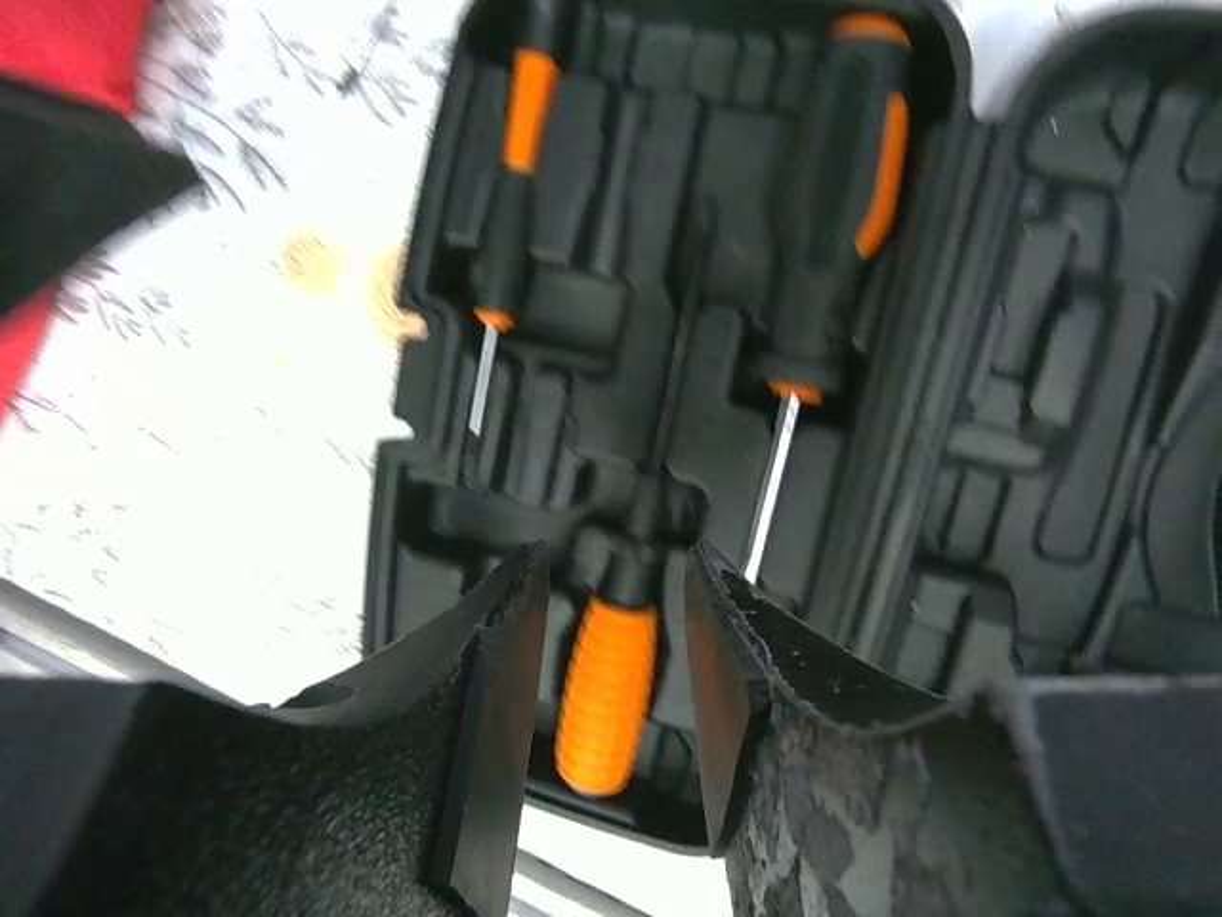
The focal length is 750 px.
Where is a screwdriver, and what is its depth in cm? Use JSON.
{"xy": [608, 686], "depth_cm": 23.0}
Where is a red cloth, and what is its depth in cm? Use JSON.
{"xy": [73, 48], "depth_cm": 25.5}
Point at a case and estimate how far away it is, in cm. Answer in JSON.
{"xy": [999, 507], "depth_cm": 21.8}
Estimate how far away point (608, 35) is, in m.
0.220
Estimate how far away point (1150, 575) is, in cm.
21.0
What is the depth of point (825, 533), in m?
0.214
